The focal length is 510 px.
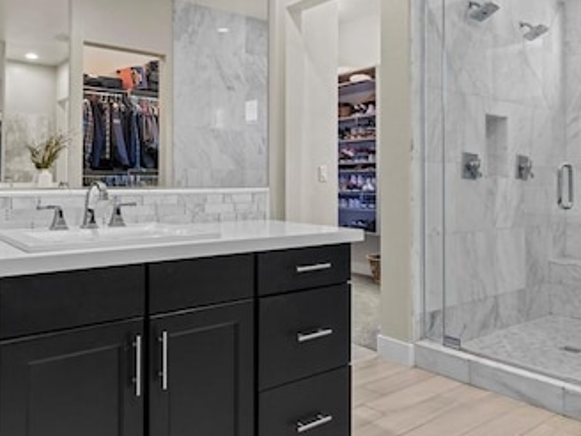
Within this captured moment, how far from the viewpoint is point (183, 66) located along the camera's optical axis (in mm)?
2289

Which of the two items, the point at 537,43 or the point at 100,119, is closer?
the point at 100,119

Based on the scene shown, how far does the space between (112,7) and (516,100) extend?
2.59 metres

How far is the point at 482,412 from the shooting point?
2628 mm

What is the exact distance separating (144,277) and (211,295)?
0.25 m

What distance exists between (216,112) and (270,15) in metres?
0.63

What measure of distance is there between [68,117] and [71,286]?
2.86 ft

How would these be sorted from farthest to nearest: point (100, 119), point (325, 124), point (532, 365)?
point (325, 124), point (532, 365), point (100, 119)

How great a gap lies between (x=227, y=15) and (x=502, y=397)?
237 cm

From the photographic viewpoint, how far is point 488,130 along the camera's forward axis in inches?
133

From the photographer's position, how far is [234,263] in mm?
1672

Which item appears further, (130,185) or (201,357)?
(130,185)

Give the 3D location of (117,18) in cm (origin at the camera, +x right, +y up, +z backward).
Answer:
(-73, 84, -204)

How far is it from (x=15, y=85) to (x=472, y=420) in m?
2.43

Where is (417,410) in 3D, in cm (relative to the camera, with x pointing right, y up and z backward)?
(59, -91, -262)

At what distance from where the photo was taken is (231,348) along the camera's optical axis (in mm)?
1683

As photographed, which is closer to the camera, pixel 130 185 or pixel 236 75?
pixel 130 185

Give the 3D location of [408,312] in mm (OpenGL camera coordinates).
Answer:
(687, -554, -3223)

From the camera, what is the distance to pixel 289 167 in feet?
12.9

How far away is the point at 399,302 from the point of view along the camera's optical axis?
327 centimetres

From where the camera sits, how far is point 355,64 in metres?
5.92

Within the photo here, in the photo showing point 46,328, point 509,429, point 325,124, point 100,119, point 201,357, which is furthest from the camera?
point 325,124

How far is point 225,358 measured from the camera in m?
1.67
